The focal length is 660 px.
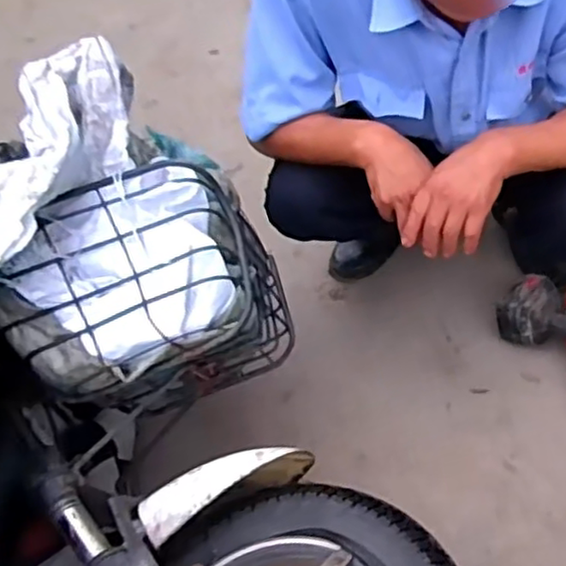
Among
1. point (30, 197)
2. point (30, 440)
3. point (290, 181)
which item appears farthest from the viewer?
point (290, 181)

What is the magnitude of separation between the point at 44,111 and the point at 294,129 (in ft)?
0.915

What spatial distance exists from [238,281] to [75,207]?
177 mm

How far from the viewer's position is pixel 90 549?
649 millimetres

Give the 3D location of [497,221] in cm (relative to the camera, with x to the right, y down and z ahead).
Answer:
(39.6, -11.3, 116.2)

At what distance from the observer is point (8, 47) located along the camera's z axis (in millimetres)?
2020

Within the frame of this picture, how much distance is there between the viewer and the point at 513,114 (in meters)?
0.828

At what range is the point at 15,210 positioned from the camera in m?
0.677

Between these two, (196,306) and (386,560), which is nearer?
(386,560)

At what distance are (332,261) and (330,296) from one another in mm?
66

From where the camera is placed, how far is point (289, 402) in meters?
1.054

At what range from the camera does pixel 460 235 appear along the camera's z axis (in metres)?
0.776

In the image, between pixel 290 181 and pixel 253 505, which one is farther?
pixel 290 181

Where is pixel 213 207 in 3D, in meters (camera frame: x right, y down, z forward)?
(-0.062, -0.078, 0.736)

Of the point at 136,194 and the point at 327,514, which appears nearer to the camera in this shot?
the point at 327,514

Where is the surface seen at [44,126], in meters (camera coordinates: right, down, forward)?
(-0.224, -0.157, 0.752)

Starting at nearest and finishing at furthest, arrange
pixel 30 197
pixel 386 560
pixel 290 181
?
1. pixel 386 560
2. pixel 30 197
3. pixel 290 181

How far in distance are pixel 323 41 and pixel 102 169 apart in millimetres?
301

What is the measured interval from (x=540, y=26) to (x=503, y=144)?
14.7cm

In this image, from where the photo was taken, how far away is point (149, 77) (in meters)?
1.869

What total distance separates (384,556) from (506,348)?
0.509 m

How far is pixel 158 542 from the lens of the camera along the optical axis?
63.9cm

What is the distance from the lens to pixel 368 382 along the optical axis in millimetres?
1053
